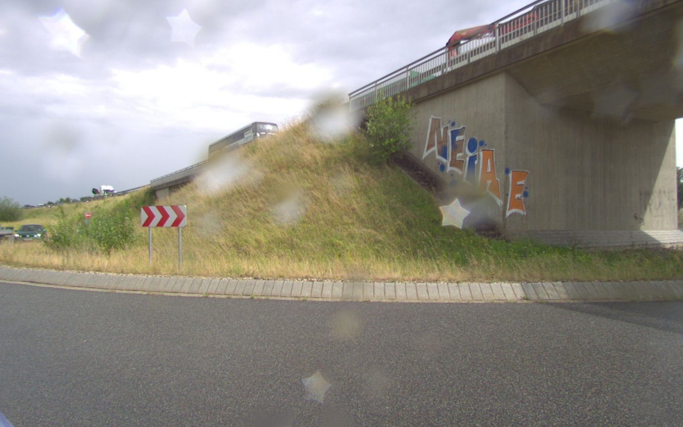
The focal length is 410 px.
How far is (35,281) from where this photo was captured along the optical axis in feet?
28.6

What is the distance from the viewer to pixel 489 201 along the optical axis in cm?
1408

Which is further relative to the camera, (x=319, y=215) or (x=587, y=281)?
(x=319, y=215)

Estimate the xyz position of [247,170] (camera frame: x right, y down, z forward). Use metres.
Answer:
(-4.18, -1.86, 18.07)

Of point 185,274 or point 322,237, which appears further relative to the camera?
point 322,237

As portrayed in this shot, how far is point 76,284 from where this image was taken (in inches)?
326

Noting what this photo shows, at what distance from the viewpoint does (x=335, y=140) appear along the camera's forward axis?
17019mm

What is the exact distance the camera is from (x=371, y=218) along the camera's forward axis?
1250 centimetres

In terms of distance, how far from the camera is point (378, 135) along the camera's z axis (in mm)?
15299

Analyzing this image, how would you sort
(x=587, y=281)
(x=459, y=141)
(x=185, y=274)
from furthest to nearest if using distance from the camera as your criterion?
(x=459, y=141) → (x=185, y=274) → (x=587, y=281)

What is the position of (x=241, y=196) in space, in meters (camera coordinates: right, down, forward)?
(-3.66, -0.58, 14.80)

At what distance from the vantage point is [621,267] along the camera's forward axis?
8.43 meters

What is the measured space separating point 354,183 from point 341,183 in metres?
0.44

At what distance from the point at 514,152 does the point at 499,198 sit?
152 cm

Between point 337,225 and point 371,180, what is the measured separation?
2622mm

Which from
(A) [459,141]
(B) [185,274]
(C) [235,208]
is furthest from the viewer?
(A) [459,141]

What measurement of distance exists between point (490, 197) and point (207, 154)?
40.1 meters

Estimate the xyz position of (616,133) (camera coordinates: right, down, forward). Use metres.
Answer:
(10.71, -3.03, 16.80)

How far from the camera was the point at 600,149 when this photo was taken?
53.2 feet

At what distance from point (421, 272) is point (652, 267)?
170 inches

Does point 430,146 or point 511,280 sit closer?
point 511,280

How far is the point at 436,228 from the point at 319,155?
5.78 metres

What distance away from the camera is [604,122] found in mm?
16463
